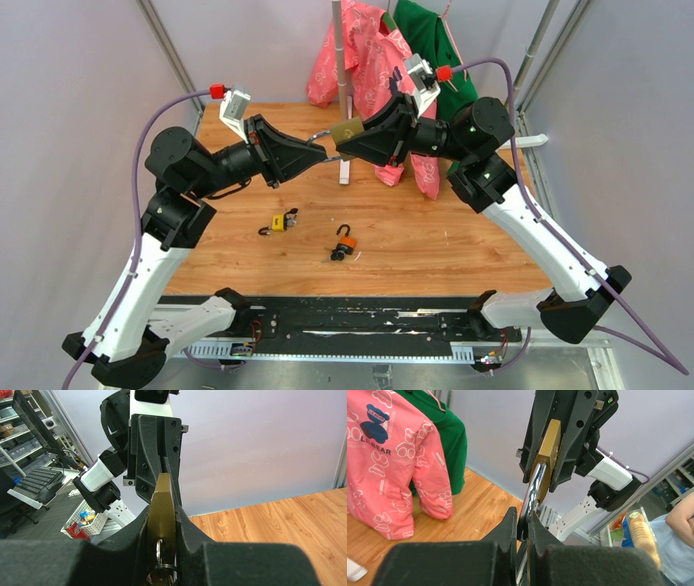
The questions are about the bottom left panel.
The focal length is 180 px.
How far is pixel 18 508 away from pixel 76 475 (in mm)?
3436

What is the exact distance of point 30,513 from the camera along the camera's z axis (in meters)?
3.305

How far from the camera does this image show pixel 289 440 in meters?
0.683

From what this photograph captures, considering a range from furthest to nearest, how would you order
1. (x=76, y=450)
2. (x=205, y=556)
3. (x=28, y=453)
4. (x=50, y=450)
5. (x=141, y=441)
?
1. (x=28, y=453)
2. (x=76, y=450)
3. (x=50, y=450)
4. (x=141, y=441)
5. (x=205, y=556)

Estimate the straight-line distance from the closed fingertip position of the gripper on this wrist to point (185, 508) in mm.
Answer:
764

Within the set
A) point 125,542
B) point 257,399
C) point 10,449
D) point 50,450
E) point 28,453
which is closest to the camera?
point 125,542

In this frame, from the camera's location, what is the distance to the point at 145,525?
0.102 m

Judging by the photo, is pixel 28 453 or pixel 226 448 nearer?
pixel 226 448

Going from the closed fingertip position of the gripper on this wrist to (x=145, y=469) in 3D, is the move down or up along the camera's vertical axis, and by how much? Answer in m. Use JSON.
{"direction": "up", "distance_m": 0.042}

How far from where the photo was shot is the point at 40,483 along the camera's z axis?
0.713m

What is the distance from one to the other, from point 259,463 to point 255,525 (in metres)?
0.261

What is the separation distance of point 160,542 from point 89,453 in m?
0.752

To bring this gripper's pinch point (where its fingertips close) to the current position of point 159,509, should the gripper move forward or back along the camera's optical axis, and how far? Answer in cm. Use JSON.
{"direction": "back", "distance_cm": 4.4}

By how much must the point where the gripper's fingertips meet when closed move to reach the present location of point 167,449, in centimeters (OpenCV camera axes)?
(0.1, -6.3, 5.8)

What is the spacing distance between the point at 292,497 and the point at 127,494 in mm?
755

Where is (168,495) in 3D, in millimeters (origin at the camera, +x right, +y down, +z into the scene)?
(-2, 5, 105)

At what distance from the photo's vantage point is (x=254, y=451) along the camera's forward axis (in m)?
0.714

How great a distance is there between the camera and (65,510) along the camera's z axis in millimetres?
3035

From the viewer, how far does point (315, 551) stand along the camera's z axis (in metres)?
0.562

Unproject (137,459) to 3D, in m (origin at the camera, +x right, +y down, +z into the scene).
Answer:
(-0.044, -0.035, 0.222)

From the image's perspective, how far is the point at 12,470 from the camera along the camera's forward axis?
351.2 cm

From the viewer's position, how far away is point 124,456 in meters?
0.318

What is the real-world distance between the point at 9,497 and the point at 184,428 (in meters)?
3.867

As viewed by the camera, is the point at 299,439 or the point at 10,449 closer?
the point at 299,439

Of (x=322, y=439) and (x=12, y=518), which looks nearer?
(x=322, y=439)

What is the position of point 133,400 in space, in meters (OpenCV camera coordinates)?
(-0.049, -0.112, 0.226)

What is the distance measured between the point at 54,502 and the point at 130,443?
3946 mm
